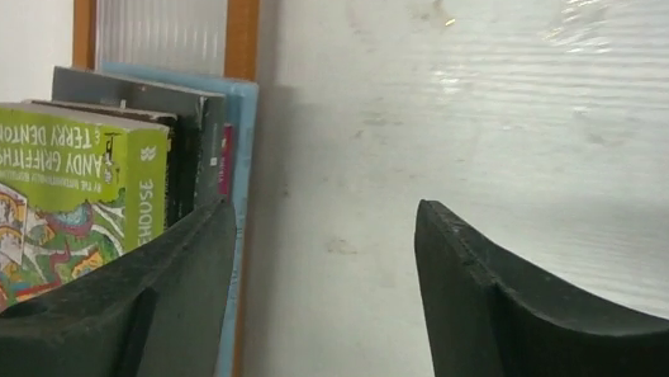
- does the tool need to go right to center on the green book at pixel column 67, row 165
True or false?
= false
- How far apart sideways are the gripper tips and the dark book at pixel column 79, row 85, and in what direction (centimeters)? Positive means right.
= -15.1
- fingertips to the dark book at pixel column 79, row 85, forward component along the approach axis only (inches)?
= 6.2
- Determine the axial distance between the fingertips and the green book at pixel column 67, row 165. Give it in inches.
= 3.1
